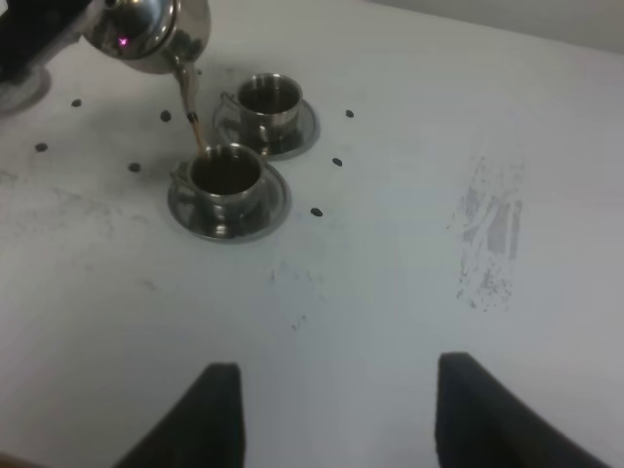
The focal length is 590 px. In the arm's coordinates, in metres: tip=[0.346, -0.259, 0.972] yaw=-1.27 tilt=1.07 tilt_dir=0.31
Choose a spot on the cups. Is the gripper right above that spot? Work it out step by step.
Cups: pixel (230, 204)
Where the gripper would land: below the picture
Offset right in the picture ≈ -0.067 m
Offset up in the picture ≈ 0.241 m
Picture right, in the arm's axes = (cos(yaw), sin(yaw)) = (cos(-1.27), sin(-1.27)) = (0.296, -0.955)
Picture up, in the arm's axes = (-sin(yaw), cos(yaw)) = (0.955, 0.296)
Move = offset right × picture right + offset up × picture up = -0.067 × (0.296, -0.955) + 0.241 × (0.955, 0.296) = (0.210, 0.135) m
New position = tip + move = (0.346, -0.259) + (0.210, 0.135) = (0.556, -0.124) m
Distance to move = √(0.210² + 0.135²) = 0.250 m
Lined up (within 0.02 m)? 0.250 ≥ 0.02, so no
